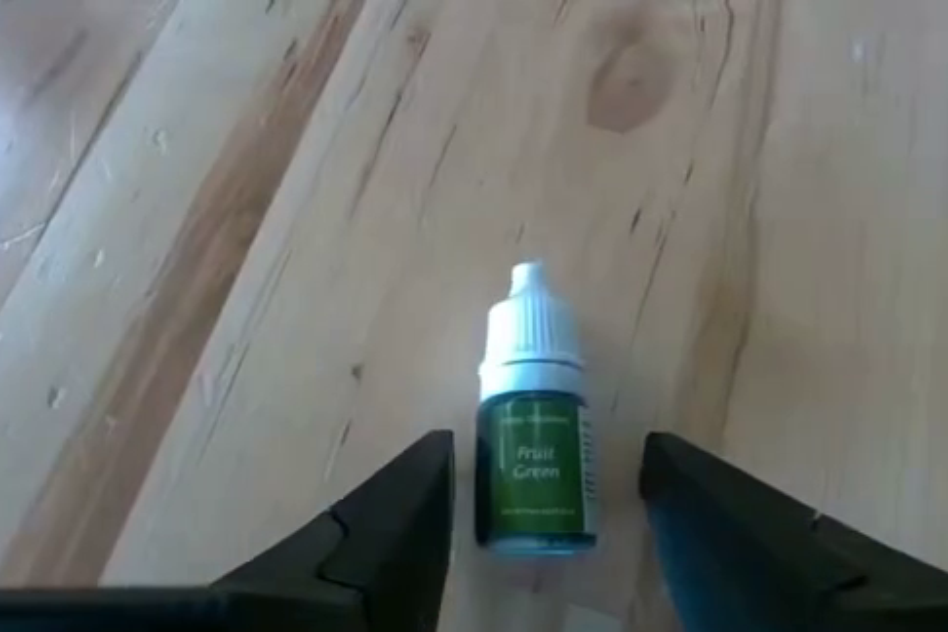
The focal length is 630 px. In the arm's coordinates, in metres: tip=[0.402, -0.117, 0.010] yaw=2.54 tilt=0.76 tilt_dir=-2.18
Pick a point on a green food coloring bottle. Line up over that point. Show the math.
Green food coloring bottle: at (539, 447)
Where the gripper would land: (561, 466)
Error right in the picture ≈ -0.005 m
Error up in the picture ≈ -0.001 m
Picture right, in the arm's axes = (cos(yaw), sin(yaw)) = (cos(2.54), sin(2.54)) = (-0.824, 0.566)
Picture up, in the arm's axes = (-sin(yaw), cos(yaw)) = (-0.566, -0.824)
Move = error right × picture right + error up × picture up = -0.005 × (-0.824, 0.566) + (-0.001) × (-0.566, -0.824) = (0.005, -0.002) m
New position = tip + move = (0.402, -0.117) + (0.005, -0.002) = (0.407, -0.119) m
Length of the move = √(0.005² + (-0.002)²) = 0.005 m
Lined up to begin with (within 0.02 m)? 0.005 < 0.02, so yes
